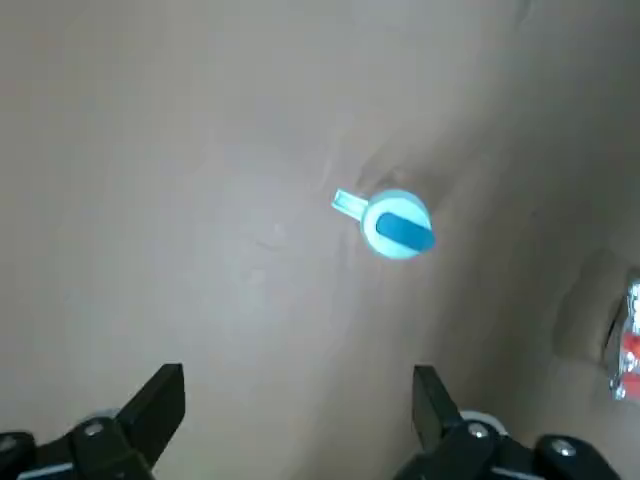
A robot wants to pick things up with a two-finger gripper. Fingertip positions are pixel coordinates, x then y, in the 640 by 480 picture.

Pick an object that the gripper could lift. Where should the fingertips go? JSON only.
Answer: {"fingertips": [[362, 248], [432, 199]]}

